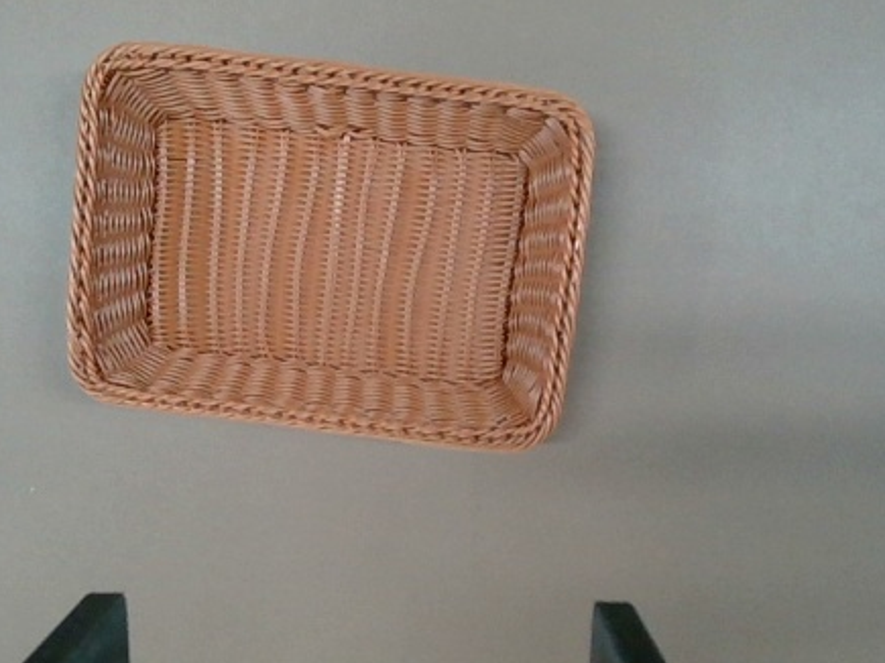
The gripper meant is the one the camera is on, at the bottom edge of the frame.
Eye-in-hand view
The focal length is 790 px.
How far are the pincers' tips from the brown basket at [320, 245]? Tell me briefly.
45.0 cm away.
